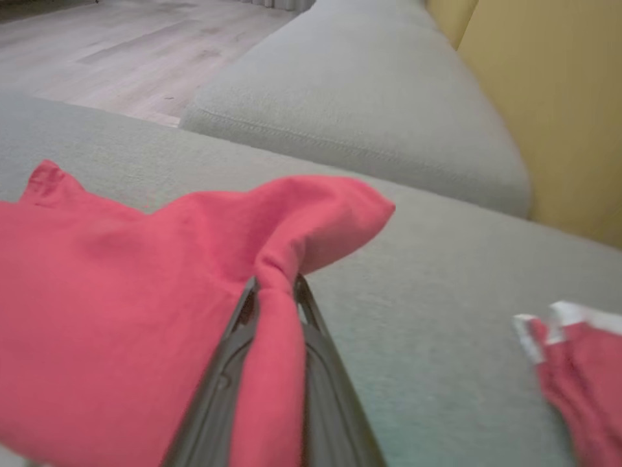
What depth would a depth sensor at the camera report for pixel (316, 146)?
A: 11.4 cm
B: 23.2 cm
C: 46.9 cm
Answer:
C
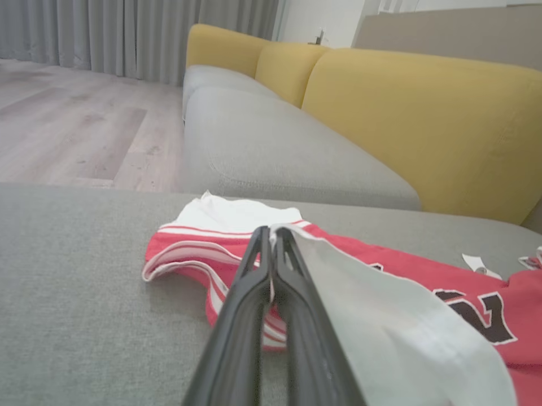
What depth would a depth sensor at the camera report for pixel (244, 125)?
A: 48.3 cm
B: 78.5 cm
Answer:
B
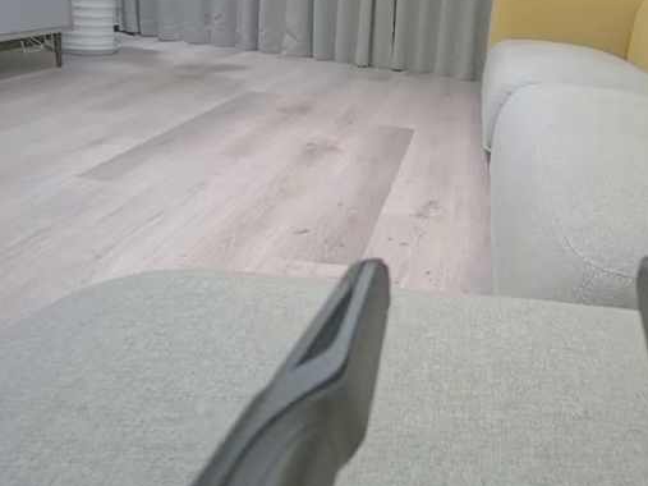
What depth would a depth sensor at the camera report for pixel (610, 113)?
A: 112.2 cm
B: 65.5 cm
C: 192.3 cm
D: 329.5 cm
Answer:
A
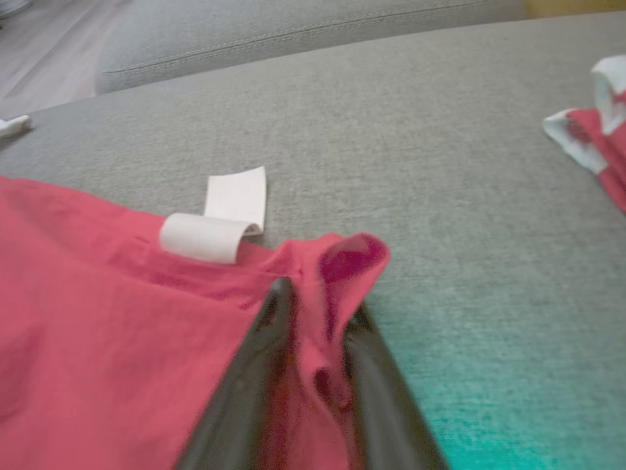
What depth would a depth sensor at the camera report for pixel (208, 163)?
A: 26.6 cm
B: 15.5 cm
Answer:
B
